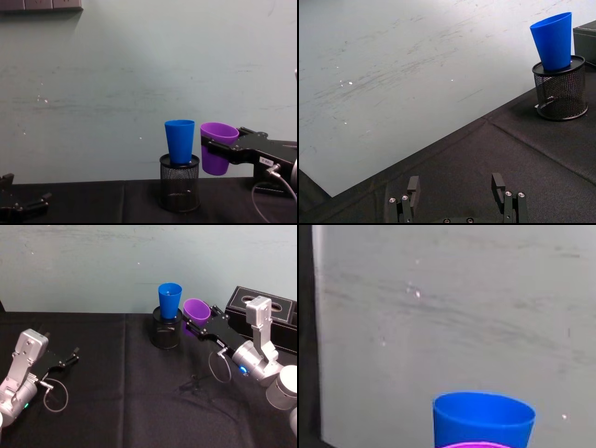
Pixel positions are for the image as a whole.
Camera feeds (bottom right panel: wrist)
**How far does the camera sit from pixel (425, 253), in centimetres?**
80.9 centimetres.

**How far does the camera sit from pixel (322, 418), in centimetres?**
107.7 centimetres.

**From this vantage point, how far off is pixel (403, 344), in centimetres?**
86.9 centimetres.

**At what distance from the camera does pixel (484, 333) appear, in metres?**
0.739 metres.

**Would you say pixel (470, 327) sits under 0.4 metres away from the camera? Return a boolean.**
False

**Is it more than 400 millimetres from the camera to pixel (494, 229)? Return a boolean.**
True

